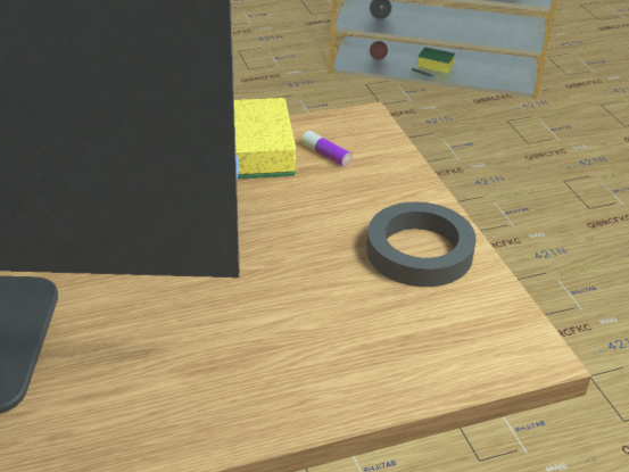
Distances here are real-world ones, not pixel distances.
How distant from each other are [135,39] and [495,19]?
2295mm

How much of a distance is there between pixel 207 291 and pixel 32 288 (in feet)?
0.549

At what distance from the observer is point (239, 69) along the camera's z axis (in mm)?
2806

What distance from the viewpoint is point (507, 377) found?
83.0cm

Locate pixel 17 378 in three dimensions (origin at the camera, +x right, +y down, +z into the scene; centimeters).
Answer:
(-25.6, 12.3, 80.0)

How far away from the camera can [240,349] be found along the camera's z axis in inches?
33.36

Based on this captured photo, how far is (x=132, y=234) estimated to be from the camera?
75.8 centimetres

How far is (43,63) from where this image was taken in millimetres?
661

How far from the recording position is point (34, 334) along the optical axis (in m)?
0.841

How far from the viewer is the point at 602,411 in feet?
5.865

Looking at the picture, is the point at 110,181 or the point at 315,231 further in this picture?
the point at 315,231

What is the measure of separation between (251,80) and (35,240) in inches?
80.73

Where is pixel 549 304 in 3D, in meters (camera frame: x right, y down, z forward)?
(0.512, 0.148, 2.022)

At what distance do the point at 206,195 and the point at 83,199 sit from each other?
0.322 feet

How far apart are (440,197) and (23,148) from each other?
494 millimetres

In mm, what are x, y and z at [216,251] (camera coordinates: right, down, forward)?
(-81, 13, 768)

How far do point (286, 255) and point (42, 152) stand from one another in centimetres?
31.5

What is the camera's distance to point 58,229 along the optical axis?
755mm

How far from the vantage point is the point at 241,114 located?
1.094 meters
